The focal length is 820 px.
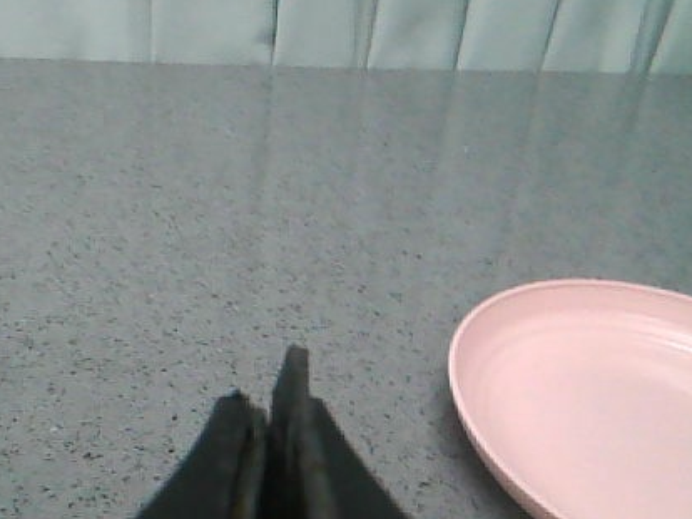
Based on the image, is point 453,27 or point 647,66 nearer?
point 453,27

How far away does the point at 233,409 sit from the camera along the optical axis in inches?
4.58

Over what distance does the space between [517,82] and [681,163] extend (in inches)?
7.80

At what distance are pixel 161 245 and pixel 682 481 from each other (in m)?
0.295

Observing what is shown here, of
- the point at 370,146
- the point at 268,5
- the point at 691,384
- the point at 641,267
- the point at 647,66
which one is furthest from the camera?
the point at 647,66

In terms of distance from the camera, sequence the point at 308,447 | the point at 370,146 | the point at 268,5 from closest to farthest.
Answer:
the point at 308,447, the point at 370,146, the point at 268,5

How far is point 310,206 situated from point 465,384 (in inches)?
8.23

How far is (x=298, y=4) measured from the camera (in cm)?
78.0

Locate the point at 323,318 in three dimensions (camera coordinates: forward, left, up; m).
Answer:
(0.432, 0.012, -0.031)

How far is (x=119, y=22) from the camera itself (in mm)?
746

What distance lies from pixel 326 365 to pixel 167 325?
0.084 metres

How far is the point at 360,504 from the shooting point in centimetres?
8.8

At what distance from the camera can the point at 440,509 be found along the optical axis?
0.327 m

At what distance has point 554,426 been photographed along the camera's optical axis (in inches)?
14.78

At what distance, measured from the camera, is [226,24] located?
30.39 inches

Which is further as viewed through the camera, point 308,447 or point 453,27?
point 453,27

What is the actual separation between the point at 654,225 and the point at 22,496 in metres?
0.451

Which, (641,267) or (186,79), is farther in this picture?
(186,79)

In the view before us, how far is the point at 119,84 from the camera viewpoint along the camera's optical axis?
2.311 feet

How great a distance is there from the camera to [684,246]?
1.834ft

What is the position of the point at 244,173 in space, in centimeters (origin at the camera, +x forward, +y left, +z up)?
(58.0, 7.2, 6.1)

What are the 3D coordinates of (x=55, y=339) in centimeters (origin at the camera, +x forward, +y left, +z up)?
(38.8, 14.0, -3.8)

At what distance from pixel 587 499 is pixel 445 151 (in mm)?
366
